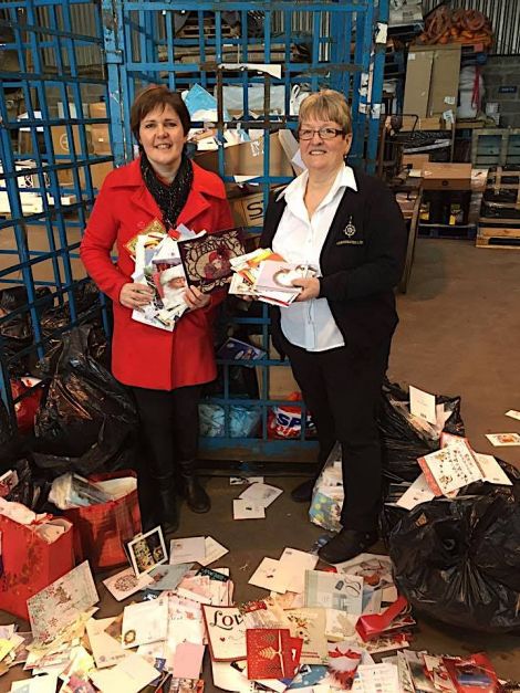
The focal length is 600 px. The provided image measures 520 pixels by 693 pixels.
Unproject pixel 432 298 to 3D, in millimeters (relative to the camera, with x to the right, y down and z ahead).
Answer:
(1375, -380, 4832)

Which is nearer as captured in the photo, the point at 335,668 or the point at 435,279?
the point at 335,668

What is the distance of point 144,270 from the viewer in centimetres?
187

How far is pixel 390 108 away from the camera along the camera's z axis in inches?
311

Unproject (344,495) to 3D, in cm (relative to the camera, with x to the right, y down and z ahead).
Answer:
(29, 51, 207)

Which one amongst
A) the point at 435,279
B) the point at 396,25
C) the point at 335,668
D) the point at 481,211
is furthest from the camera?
the point at 396,25

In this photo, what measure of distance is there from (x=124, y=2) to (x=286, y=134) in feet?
2.23

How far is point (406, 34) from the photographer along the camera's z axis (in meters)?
8.13

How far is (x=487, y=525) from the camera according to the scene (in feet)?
5.54

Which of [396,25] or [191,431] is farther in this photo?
[396,25]

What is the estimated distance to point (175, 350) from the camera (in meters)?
2.01

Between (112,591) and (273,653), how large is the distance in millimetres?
573

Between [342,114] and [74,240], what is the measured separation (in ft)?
16.2

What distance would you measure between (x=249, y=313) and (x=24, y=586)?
1.22 meters

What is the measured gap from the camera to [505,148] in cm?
787

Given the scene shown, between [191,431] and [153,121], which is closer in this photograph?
[153,121]

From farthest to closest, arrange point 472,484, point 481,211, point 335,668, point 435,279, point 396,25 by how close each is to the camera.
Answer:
point 396,25 → point 481,211 → point 435,279 → point 472,484 → point 335,668

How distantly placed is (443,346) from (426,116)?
5.21 m

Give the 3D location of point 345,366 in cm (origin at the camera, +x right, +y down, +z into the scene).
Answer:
(26, 6, 183)

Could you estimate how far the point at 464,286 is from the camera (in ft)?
16.8

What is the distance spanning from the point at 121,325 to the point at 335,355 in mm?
733

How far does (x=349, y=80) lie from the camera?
2.19m

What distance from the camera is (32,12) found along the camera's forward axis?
7.76 ft
